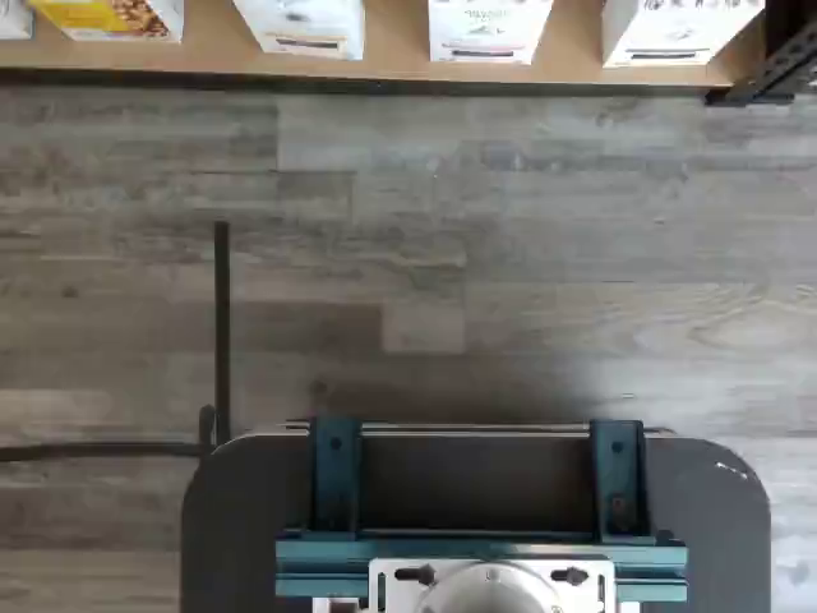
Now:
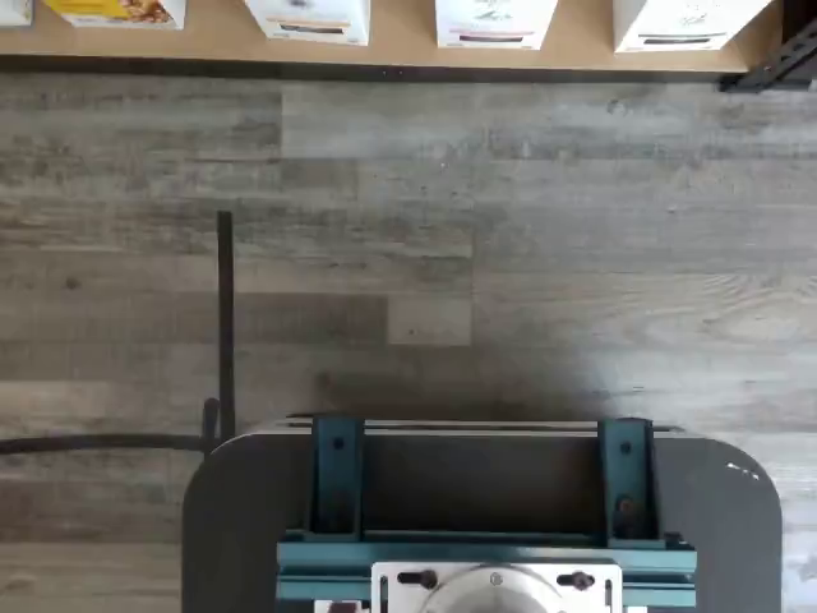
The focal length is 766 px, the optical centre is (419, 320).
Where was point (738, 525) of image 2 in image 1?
[727, 523]
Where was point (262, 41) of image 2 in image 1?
[258, 55]
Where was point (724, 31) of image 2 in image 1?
[708, 46]
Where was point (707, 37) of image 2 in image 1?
[693, 52]
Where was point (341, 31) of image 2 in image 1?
[336, 45]
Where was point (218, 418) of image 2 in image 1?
[215, 425]
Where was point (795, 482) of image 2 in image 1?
[787, 486]
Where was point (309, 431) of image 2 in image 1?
[306, 432]
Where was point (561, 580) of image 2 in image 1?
[555, 575]
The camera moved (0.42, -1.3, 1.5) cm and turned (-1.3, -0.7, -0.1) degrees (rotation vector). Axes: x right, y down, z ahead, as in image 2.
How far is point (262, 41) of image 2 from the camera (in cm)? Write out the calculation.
Match in image 1: (258, 55)
Lens distortion: small
Without the rotation = (258, 55) rotated by (1.3, 0.7, 0.1) degrees = (267, 36)
Shift in x = 267 - 262 = 5 px, too small to triangulate
Depth ~ 90.9 cm
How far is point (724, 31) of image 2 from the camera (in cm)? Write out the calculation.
Match in image 1: (708, 46)
Lens distortion: small
Without the rotation = (708, 46) rotated by (1.3, 0.7, 0.1) degrees = (722, 25)
Shift in y = 25 - 31 = -6 px, too small to triangulate
Depth ~ 81.0 cm
